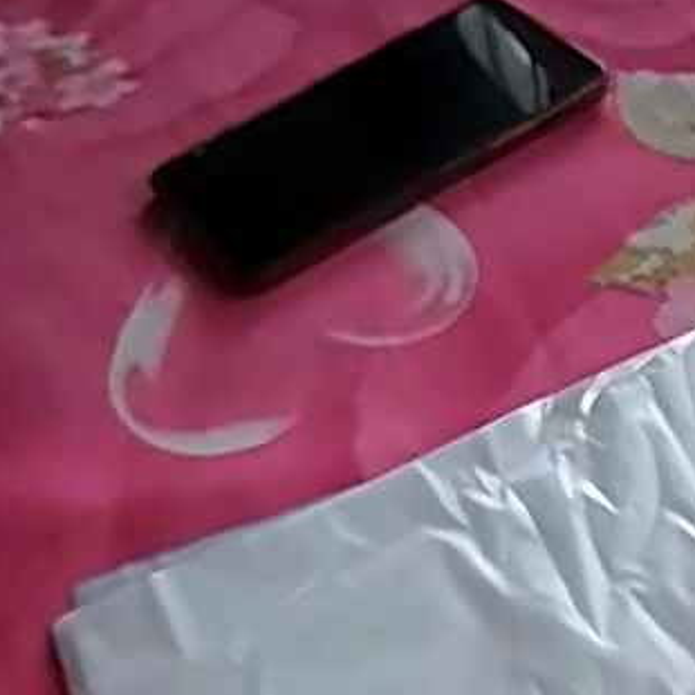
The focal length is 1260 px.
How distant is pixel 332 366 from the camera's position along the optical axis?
414mm

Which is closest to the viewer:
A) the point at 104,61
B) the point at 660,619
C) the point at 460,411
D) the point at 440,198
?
the point at 660,619

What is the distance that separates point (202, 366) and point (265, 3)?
195 mm

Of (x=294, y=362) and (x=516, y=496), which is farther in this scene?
(x=294, y=362)

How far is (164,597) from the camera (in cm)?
36.3

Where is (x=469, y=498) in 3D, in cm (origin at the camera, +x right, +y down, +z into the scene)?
(3.6, 4.4, 36.6)

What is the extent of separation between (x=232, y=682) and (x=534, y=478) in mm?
105

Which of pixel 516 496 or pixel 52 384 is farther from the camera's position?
pixel 52 384

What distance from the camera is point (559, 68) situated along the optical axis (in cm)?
48.7

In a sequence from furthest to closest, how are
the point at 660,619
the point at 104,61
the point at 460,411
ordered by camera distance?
1. the point at 104,61
2. the point at 460,411
3. the point at 660,619

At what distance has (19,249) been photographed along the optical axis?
0.48 metres

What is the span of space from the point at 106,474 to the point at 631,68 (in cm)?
25.4

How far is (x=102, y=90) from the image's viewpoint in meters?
0.53

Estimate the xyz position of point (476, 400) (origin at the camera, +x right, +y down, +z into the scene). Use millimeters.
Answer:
(41, 17, 396)

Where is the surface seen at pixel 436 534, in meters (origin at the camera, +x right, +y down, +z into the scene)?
(0.025, 0.054, 0.360)

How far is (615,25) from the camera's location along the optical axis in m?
0.51

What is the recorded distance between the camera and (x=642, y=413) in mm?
375

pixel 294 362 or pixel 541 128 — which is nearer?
pixel 294 362

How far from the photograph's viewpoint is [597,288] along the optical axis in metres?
0.42

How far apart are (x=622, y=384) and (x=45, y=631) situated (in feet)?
0.61

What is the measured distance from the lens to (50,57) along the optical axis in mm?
550

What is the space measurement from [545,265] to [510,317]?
0.081ft

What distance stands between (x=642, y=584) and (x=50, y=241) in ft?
0.84
